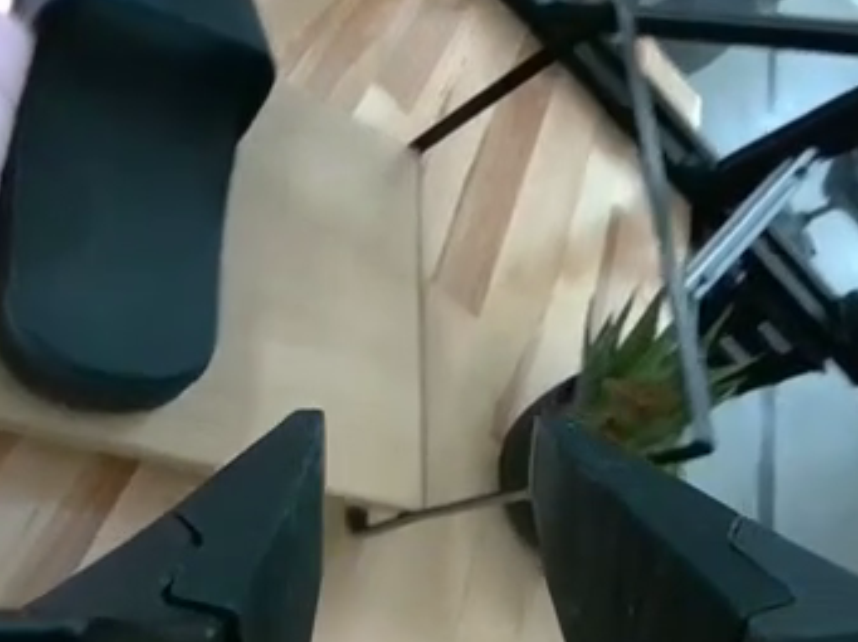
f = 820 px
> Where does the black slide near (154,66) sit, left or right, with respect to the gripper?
Left, that's it.
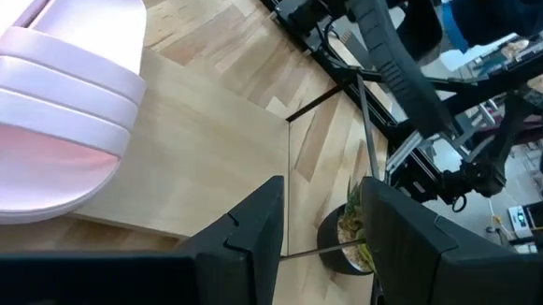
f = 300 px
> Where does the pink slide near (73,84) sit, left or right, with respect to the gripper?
Left, that's it.
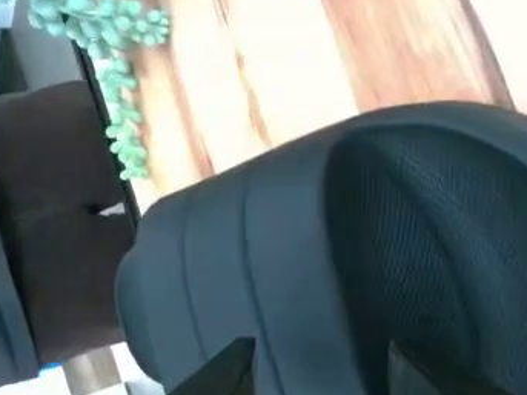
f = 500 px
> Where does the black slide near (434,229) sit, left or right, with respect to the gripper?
Right, that's it.
